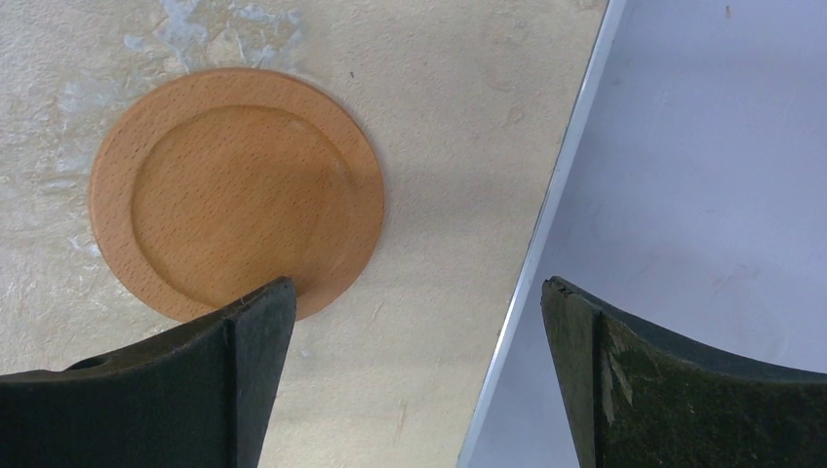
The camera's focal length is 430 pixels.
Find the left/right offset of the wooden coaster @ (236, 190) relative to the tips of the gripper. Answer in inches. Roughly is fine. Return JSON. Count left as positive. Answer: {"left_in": 2}
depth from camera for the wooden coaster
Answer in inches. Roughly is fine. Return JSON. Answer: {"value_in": 5}
